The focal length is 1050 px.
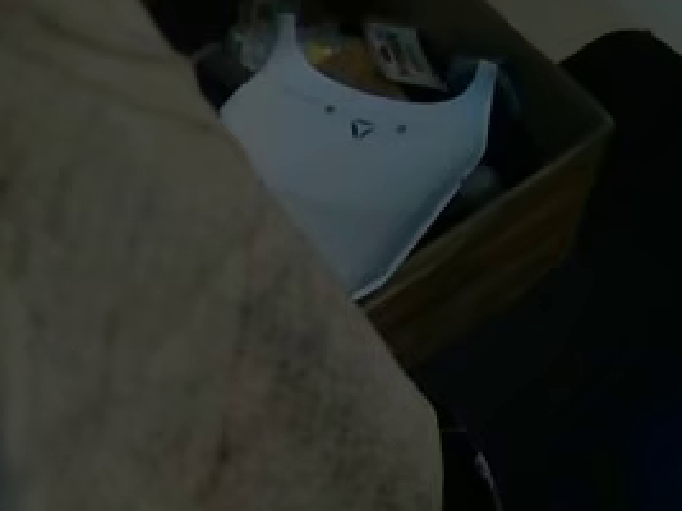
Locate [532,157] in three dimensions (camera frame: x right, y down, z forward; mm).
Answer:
(104, -53, 591)

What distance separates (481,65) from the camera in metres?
0.570

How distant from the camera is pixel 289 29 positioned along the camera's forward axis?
1.953 ft

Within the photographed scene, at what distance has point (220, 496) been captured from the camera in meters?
0.064

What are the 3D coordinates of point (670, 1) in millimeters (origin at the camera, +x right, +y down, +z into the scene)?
(237, -184, 792)

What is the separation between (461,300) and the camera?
57.5cm

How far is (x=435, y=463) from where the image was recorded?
0.075m

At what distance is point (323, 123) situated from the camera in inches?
23.16

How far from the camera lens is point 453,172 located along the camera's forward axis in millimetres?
550

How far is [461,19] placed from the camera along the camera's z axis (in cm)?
60.0

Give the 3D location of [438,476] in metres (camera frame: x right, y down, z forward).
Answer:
(0.007, 0.016, 0.075)

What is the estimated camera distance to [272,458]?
64mm
